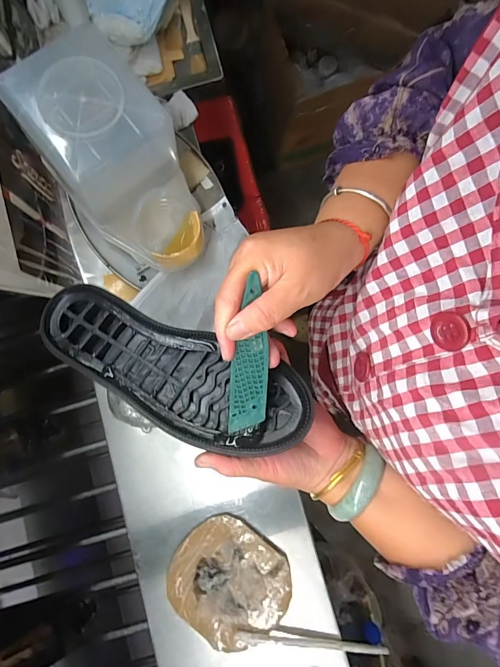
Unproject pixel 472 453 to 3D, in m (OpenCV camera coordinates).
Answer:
(0.123, 0.065, 0.216)

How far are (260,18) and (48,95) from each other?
0.888 meters

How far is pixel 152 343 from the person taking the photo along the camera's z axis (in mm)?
332

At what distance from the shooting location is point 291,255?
24.3cm

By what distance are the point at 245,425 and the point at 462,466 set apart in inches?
5.58

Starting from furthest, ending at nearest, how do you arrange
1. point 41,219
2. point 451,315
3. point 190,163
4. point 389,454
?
point 190,163
point 41,219
point 389,454
point 451,315

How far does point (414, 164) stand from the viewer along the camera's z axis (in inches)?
10.89

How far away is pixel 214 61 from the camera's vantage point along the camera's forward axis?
55.5cm

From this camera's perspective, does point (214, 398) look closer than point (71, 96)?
Yes

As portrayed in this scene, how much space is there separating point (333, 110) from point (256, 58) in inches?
15.02

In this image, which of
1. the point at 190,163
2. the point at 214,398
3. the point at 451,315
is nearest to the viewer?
the point at 451,315

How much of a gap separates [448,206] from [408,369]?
107mm

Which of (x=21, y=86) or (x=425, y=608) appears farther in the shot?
(x=21, y=86)

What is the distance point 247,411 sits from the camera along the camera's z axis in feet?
0.944

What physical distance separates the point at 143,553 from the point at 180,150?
0.584 metres

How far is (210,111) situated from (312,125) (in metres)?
0.354

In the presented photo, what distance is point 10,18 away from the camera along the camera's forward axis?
1.421 feet

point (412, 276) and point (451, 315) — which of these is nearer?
point (451, 315)

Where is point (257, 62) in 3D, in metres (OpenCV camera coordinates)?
(0.022, -0.858, 1.119)

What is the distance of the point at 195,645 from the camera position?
52.9 cm

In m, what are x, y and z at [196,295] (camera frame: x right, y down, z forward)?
(-0.075, -0.054, 0.508)

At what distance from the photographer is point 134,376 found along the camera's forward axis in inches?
12.82

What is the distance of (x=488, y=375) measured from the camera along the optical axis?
219 millimetres
